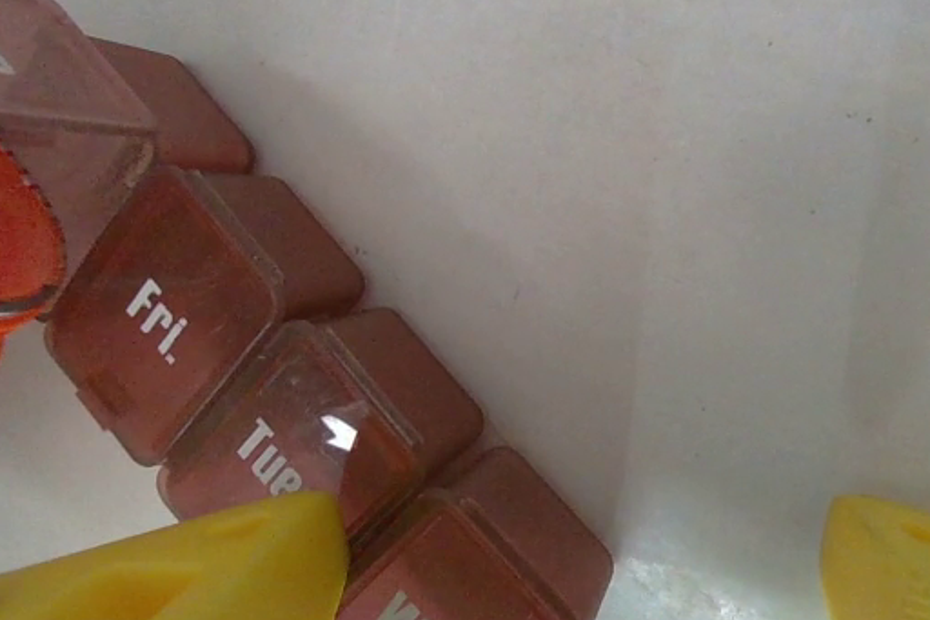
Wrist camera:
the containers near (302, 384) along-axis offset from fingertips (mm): 7
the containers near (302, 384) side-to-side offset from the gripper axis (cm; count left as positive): +3.7
